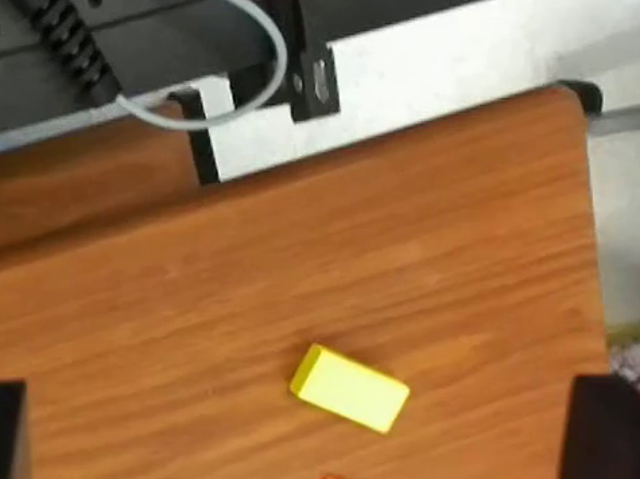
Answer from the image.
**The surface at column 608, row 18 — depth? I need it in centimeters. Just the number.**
149.2

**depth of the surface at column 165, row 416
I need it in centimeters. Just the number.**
53.8

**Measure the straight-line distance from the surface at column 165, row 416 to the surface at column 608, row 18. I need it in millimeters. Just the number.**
1139

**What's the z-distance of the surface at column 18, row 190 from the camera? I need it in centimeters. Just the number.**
112.3

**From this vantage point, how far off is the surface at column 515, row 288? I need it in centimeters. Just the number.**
60.1

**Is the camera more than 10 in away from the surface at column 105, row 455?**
Yes

